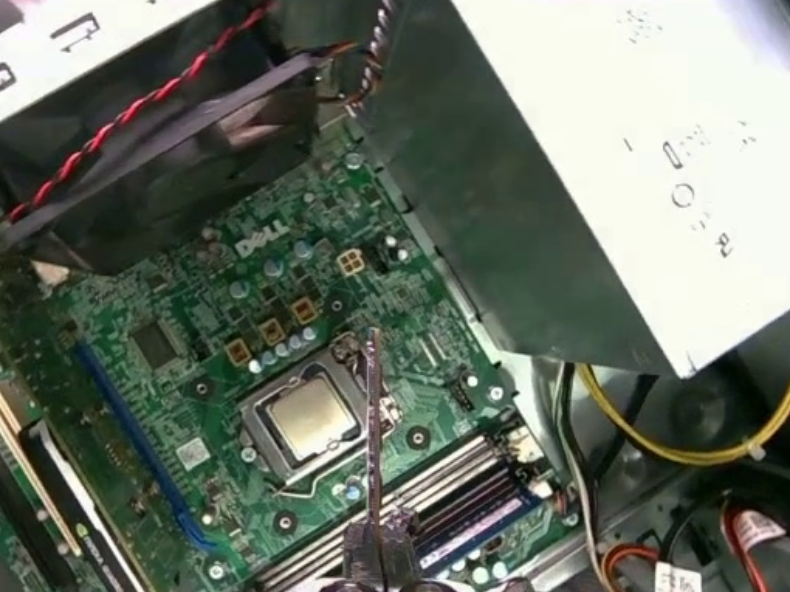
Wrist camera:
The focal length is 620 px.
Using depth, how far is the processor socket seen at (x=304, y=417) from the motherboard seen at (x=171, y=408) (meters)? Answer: approximately 0.063 meters
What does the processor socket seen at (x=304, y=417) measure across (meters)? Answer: approximately 0.055 meters
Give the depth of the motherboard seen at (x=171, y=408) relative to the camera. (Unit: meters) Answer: approximately 0.290 meters
